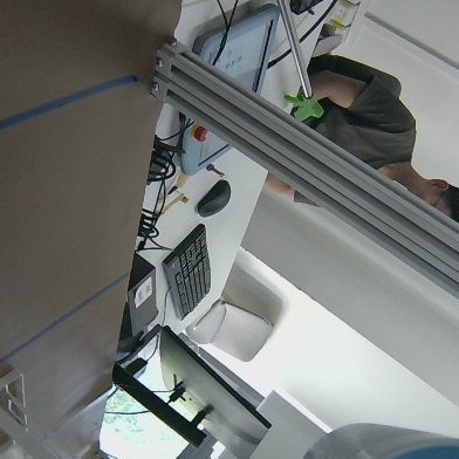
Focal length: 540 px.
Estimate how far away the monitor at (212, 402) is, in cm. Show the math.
Actual size ≈ 30.9 cm
Opposite edges: (159, 352), (256, 444)
Size in pixels = √((256 − 159)² + (444 − 352)²) = 134 px
Distance from the camera = focal length × actual size / size in pixels = 540 × 30.9 / 134 = 124.5 cm
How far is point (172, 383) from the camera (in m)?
1.408
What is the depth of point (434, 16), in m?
2.245
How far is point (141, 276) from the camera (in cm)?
109.9
